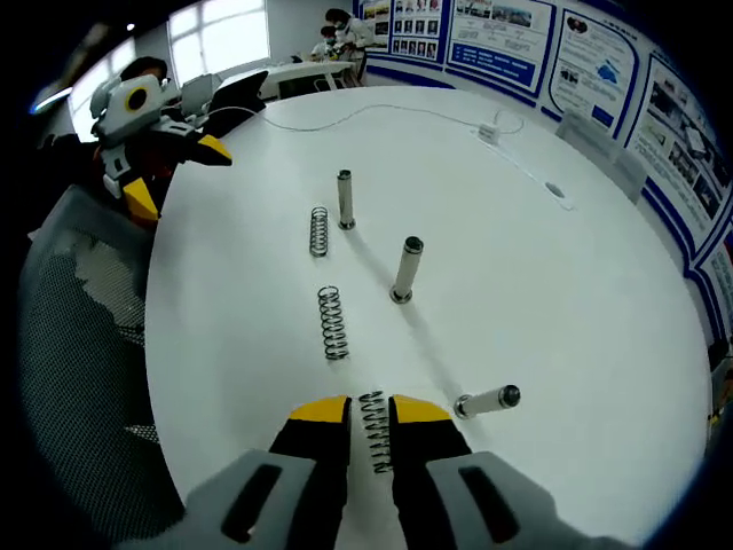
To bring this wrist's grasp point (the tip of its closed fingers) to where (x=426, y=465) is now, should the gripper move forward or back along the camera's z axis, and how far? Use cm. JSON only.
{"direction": "back", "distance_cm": 7.3}

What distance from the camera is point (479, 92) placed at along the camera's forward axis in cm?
168.6

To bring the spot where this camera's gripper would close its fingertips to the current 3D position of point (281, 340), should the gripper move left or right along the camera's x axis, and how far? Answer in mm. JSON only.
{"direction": "left", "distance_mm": 67}

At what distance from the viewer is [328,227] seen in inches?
8.71

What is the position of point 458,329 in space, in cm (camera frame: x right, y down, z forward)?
(6.6, 3.4, 16.9)

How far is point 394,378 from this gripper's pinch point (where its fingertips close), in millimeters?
26

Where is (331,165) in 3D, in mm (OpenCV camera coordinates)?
(-51, -154, 287)

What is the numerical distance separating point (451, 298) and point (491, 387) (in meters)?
0.08

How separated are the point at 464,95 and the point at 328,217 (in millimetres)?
890

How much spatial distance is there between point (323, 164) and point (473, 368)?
29.1 centimetres

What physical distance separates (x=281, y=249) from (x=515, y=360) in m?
0.22

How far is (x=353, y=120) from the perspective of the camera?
391mm

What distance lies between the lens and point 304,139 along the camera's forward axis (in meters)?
0.34

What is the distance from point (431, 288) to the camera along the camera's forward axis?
189mm

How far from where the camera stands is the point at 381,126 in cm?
37.6

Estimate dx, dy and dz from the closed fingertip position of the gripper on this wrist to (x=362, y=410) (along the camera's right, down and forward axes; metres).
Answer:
(-0.009, 0.018, 0.011)

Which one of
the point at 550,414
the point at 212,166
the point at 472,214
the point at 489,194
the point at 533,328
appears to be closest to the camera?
the point at 550,414

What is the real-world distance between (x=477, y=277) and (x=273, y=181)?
0.845ft

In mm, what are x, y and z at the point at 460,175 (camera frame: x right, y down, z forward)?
(122, -145, 288)

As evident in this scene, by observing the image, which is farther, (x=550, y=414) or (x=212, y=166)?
(x=212, y=166)

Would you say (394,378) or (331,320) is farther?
(331,320)

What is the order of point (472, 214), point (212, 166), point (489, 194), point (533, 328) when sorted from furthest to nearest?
point (212, 166)
point (489, 194)
point (472, 214)
point (533, 328)

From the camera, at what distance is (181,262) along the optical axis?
19.5 cm

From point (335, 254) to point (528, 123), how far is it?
89.9cm

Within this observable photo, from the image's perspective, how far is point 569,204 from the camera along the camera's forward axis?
28.9cm

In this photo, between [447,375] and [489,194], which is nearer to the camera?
[447,375]

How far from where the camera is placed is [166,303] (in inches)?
6.64
